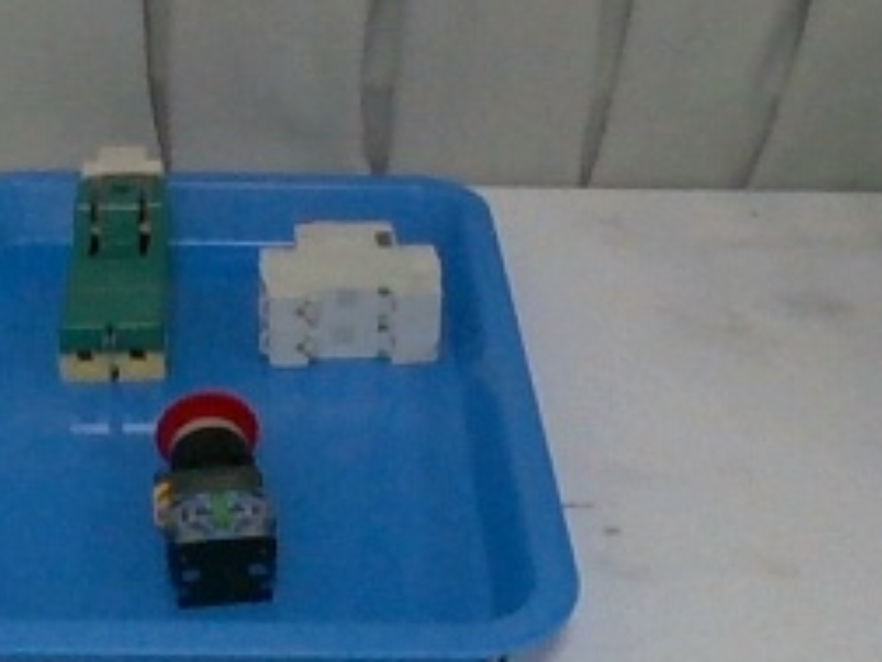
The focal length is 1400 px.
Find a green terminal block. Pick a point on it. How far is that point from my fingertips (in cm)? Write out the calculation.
Where the fingertips would meet: pixel (439, 616), depth ≈ 10.2 cm
Green terminal block: pixel (113, 338), depth ≈ 57.8 cm
Ahead = object depth − fingertip depth = 57.8 − 10.2 = 47.6 cm
Right of the fingertips ≈ -9.3 cm
Down from the fingertips ≈ -1.5 cm
Total distance = √(ahead² + right² + down²) = √(47.6² + (-9.3)² + (-1.5)²) = 48.5 cm
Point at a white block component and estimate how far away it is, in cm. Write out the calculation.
Location: (355, 292)
Edge pixels: (260, 294), (439, 294)
Apparent size = 439 − 260 = 179 px
True size ≈ 7.6 cm
Distance from the camera = focal length × true size / apparent size = 1400 × 7.6 / 179 = 59.4 cm
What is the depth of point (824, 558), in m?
0.502
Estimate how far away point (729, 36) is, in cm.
69.7
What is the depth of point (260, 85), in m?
0.696
